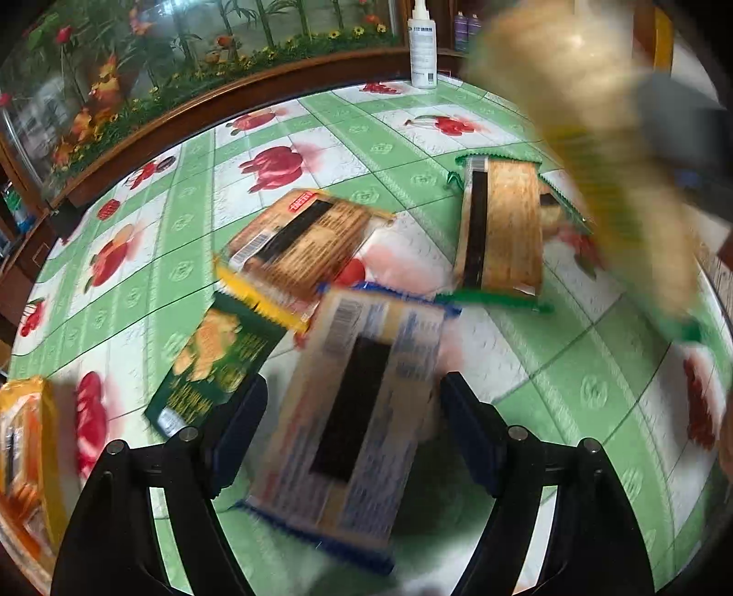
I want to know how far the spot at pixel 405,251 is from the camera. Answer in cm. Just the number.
16.8
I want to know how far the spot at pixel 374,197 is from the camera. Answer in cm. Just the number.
20.2
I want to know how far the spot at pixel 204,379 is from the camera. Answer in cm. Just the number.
12.4
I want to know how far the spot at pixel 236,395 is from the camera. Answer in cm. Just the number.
9.3
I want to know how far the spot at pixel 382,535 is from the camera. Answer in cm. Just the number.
7.5
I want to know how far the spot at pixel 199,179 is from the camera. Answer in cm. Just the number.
26.4
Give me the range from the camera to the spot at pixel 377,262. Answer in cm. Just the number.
16.5
